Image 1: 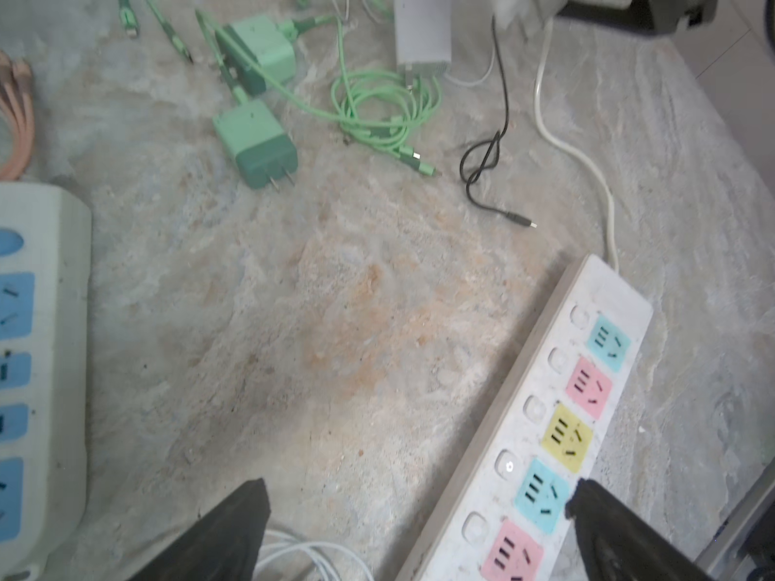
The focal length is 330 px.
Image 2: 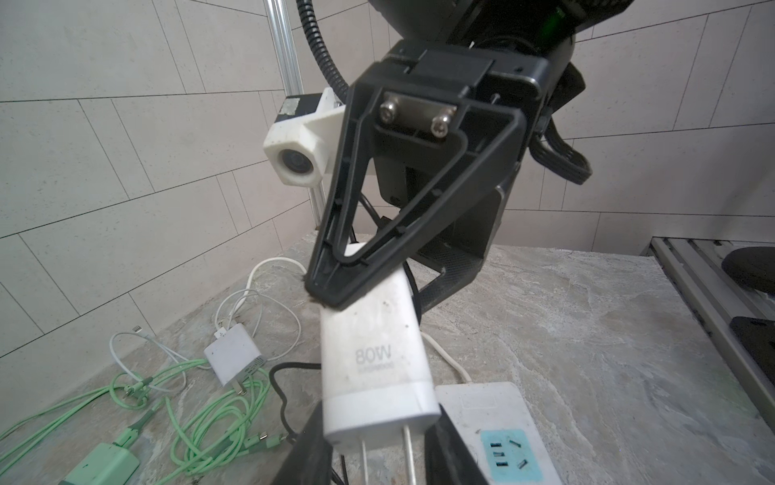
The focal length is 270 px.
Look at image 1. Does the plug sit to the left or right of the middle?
left
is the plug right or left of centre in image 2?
left
